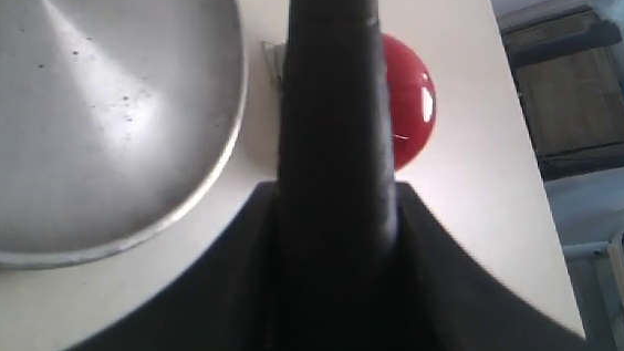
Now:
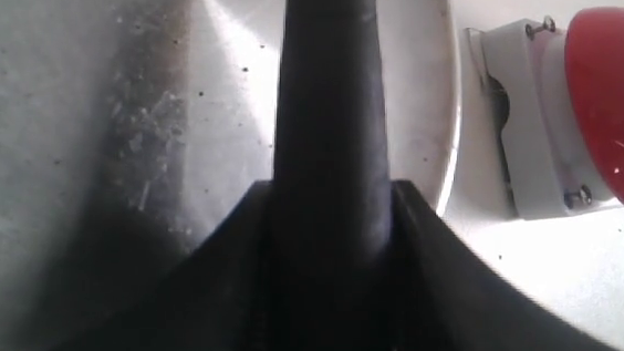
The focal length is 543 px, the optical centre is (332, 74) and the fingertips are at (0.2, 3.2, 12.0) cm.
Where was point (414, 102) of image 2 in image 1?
[211, 86]
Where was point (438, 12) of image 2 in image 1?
[232, 25]
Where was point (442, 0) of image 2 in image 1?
[234, 16]
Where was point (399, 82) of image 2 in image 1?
[201, 72]
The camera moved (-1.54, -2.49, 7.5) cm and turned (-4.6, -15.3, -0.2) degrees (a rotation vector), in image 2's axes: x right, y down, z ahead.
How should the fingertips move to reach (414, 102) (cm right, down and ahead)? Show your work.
Same point in image 1: (211, 86)
Lens distortion: small
With the camera's turn undone = (211, 86) rotated by (4.6, 15.3, 0.2) degrees = (358, 42)
Disparity in y = 42 - 102 = -60 px
Pixels from centre = 42 - 74 = -32 px
Depth = (focal length * move down - pixels from centre * move ahead) / disparity = (543 * (-2.49) - (-32) * 7.5) / (-60) = (-1352.07 - (-240)) / (-60) = -1112.07 / (-60) = 18.5 cm
Right of the camera = (x - centre x) * depth / focal length = (414 - 332) * 18.5 / 543 = 2.8 cm
Down from the camera = (y - centre y) * depth / focal length = (102 - 74) * 18.5 / 543 = 1.0 cm
From the fingertips = (right, down, depth) - fingertips = (2.8, 1.0, 18.5) - (0.2, 3.2, 12.0) = (2.6, -2.2, 6.5) cm
Would the fingertips close on that exact spot? no
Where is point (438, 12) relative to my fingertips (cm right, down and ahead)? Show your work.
Same point in image 1: (232, 25)
Lens distortion: small
With the camera's turn undone = (232, 25) rotated by (4.6, 15.3, 0.2) degrees = (378, -19)
Disparity in x = 378 - 438 = -60 px
Pixels from centre = 378 - 332 = 46 px
Depth = (focal length * move right - pixels from centre * move ahead) / disparity = (543 * (-1.54) - 46 * 7.5) / (-60) = (-836.22 - 345) / (-60) = -1181.22 / (-60) = 19.7 cm
Right of the camera = (x - centre x) * depth / focal length = (438 - 332) * 19.7 / 543 = 3.8 cm
Down from the camera = (y - centre y) * depth / focal length = (12 - 74) * 19.7 / 543 = -2.2 cm
From the fingertips = (right, down, depth) - fingertips = (3.8, -2.2, 19.7) - (0.2, 3.2, 12.0) = (3.6, -5.4, 7.7) cm
Would the fingertips close on that exact spot? no
